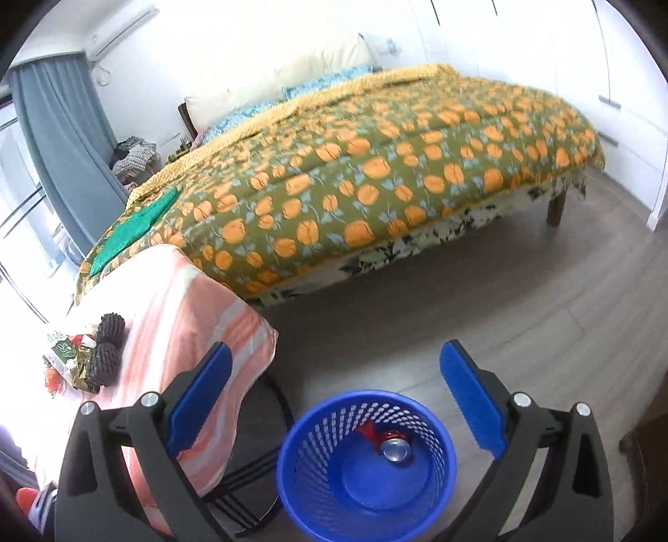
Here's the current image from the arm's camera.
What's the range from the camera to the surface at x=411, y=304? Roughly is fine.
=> 71 cm.
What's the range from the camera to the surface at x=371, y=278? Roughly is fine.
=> 82 cm.
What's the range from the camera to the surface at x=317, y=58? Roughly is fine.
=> 153 cm.
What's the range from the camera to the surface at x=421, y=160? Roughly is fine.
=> 42 cm.
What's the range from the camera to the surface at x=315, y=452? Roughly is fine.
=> 37 cm.
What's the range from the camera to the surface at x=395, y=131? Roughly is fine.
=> 46 cm.
